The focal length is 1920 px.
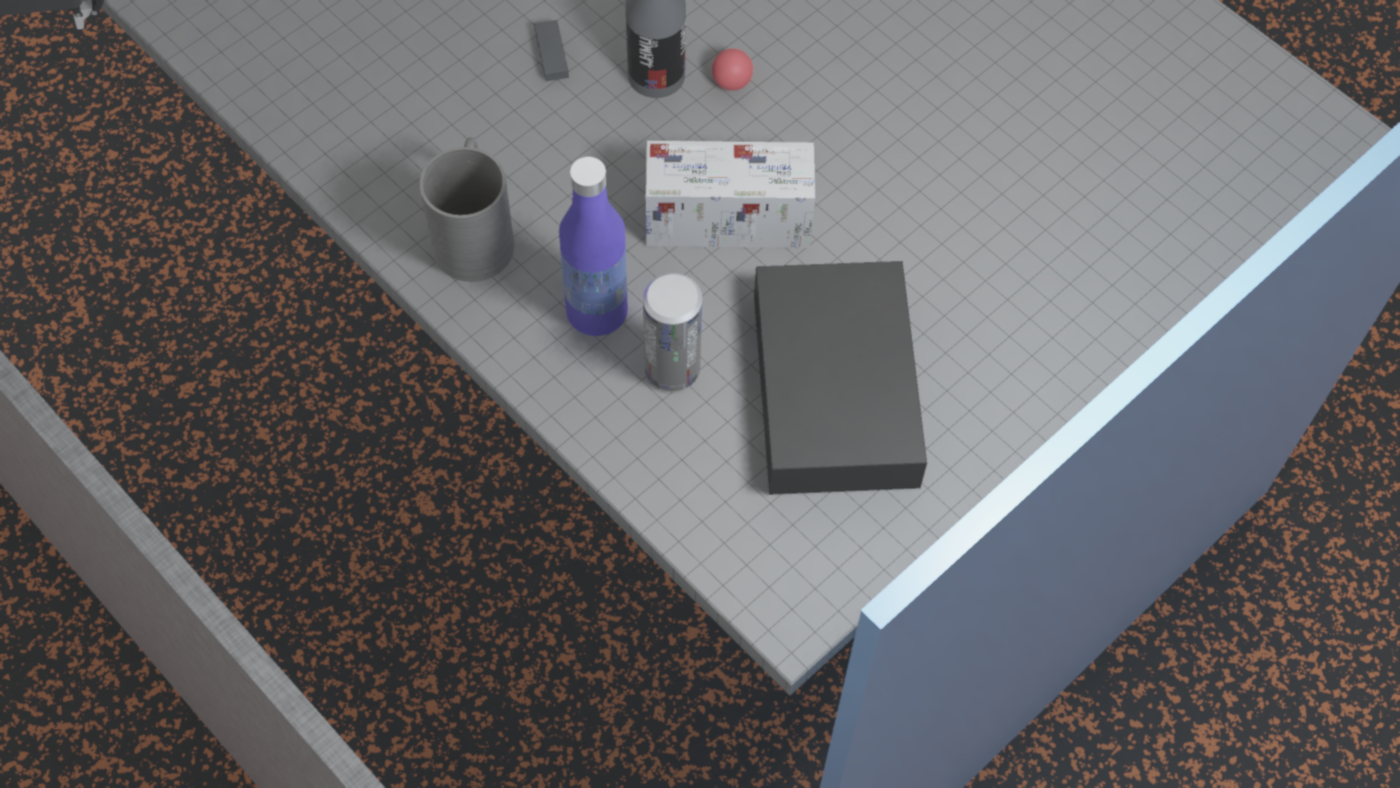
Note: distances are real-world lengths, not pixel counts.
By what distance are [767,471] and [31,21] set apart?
1.735m

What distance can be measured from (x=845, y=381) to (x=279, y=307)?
1210mm

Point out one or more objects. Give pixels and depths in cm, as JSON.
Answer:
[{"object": "can", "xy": [672, 331], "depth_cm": 171.4}, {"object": "box", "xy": [729, 194], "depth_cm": 181.9}]

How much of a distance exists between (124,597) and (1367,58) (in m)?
2.022

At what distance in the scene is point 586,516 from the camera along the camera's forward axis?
2.576 metres

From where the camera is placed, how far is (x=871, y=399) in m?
1.756

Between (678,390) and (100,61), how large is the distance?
151.3cm

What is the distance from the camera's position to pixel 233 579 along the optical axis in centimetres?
252.6

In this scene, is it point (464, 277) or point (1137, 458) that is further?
point (464, 277)

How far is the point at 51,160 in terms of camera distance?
2.839m

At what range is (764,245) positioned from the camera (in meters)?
1.893

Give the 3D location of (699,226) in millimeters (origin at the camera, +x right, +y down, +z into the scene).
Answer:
(0, -162, 1863)

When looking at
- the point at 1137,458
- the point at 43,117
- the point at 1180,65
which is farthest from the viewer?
the point at 43,117

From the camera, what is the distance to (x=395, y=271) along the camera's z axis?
1.878 m

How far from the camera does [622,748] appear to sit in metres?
2.424

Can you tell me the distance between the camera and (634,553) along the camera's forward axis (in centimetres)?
255.1

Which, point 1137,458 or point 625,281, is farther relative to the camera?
point 625,281

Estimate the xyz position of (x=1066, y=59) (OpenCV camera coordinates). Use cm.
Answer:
(38.4, -35.0, 201.3)
